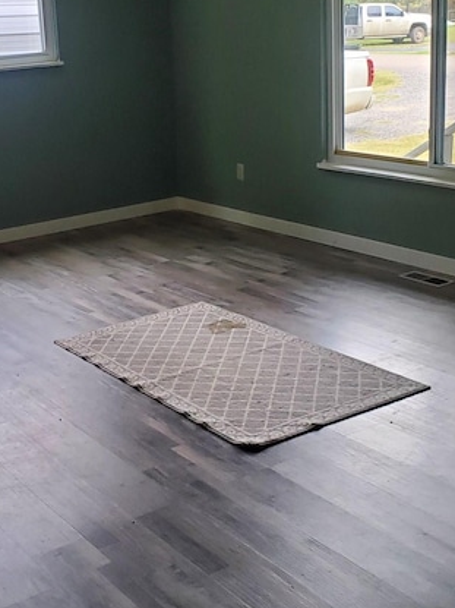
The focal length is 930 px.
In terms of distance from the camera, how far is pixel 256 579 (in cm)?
249

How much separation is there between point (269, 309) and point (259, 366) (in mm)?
790

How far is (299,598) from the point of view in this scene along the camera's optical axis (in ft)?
7.90

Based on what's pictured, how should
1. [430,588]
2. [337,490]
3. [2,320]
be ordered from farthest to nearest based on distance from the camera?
1. [2,320]
2. [337,490]
3. [430,588]

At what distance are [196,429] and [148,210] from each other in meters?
3.68

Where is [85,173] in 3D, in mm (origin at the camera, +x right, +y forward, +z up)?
(-997, 6462, 916)

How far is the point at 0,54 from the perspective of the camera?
595cm

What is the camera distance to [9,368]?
3.98m

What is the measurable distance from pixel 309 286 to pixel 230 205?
1.70m

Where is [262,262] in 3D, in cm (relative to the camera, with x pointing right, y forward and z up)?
(20, 545, 24)

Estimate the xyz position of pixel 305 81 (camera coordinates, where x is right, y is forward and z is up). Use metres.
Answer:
(0.47, 5.70, 1.35)

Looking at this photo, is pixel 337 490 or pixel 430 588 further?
pixel 337 490

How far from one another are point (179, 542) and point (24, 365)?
159 cm

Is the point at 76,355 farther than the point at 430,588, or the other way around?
the point at 76,355

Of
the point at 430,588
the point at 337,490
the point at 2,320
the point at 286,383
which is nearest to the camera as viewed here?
the point at 430,588

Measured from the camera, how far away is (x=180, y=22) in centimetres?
655

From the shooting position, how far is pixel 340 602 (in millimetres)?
2386

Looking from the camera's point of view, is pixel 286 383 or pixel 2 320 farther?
pixel 2 320

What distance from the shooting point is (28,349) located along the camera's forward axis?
4.19m

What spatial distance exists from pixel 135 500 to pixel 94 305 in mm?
2025

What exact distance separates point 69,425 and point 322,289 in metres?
1.92

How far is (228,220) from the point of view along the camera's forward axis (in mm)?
6533

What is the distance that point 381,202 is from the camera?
5.40 m
